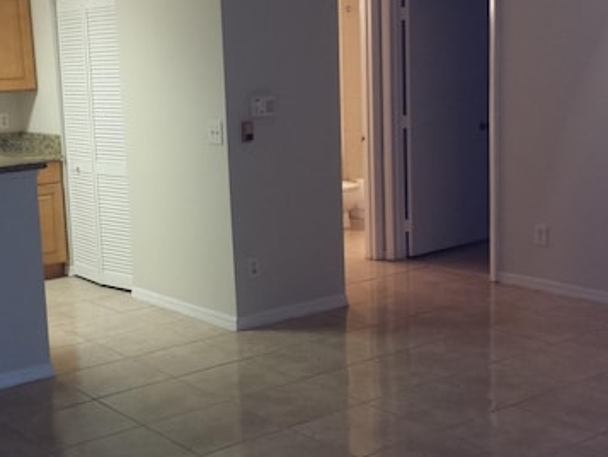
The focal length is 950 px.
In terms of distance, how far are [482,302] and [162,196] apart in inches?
79.6

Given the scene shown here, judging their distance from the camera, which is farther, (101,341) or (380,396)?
(101,341)

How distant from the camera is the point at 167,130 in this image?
17.9 feet

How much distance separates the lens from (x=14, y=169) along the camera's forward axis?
4.37 m

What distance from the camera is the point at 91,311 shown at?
585 cm

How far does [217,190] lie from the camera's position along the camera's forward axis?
5215 mm

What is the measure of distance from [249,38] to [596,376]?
2443 mm

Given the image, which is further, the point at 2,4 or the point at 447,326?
the point at 2,4

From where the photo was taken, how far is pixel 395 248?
7000 millimetres

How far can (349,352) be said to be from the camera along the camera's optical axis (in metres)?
4.88

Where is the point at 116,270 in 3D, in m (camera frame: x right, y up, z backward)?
(-1.26, -0.28, -6.32)

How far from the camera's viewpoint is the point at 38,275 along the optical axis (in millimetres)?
4549

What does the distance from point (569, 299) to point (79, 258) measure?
334 centimetres

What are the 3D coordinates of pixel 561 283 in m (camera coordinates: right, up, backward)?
(1.57, -0.34, -5.91)

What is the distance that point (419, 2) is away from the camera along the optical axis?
675 centimetres

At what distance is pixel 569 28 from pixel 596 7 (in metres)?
0.21

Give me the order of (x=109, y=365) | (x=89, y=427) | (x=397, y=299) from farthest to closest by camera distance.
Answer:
(x=397, y=299) → (x=109, y=365) → (x=89, y=427)

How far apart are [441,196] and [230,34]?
2689mm

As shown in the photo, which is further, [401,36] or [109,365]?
[401,36]

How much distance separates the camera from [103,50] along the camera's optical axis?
19.8 feet

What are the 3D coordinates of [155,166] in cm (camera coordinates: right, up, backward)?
(-89, 37, -561)

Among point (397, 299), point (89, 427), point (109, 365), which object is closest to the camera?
point (89, 427)

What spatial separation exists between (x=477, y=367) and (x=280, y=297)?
1328 mm
